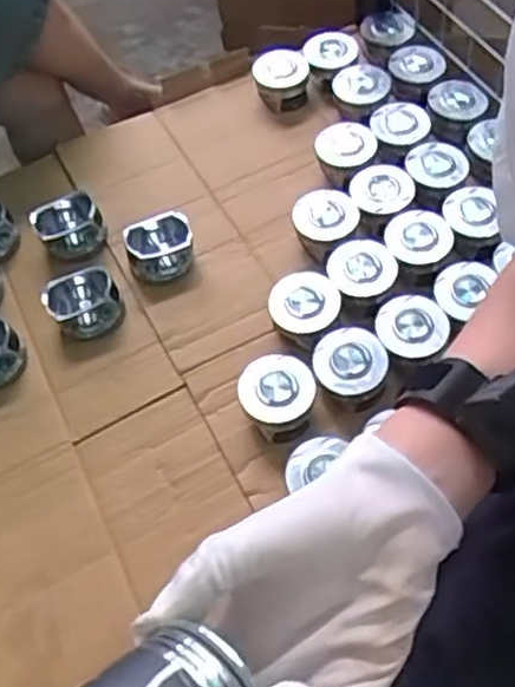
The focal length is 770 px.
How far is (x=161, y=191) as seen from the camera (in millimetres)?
959

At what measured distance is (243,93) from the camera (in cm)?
104.0

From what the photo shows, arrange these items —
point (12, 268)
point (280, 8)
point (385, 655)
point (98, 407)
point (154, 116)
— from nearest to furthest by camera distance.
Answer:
point (385, 655), point (98, 407), point (12, 268), point (154, 116), point (280, 8)

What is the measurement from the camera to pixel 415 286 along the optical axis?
823mm

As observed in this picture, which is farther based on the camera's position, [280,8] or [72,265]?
[280,8]

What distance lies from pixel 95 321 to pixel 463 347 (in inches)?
20.81

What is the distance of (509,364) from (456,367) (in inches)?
1.69

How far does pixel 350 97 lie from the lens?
3.157 ft

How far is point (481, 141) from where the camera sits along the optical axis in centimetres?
89.7

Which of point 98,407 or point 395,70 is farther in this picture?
point 395,70

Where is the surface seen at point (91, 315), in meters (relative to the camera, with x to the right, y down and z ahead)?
(-0.180, -0.031, 0.858)

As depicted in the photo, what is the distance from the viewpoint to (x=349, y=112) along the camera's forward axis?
962 millimetres

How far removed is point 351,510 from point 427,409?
6.9 centimetres

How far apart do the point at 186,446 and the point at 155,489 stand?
51mm

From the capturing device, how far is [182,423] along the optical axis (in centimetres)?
81.3

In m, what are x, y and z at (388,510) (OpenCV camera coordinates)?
(0.058, 0.073, 0.344)

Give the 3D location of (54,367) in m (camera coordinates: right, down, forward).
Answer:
(-0.218, 0.025, 0.858)

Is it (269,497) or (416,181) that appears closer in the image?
(269,497)

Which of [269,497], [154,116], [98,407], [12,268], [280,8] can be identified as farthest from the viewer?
[280,8]

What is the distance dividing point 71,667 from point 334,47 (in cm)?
78.4

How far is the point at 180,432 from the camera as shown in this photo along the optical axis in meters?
0.81

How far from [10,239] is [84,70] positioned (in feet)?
0.86

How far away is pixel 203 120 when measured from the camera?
40.10 inches
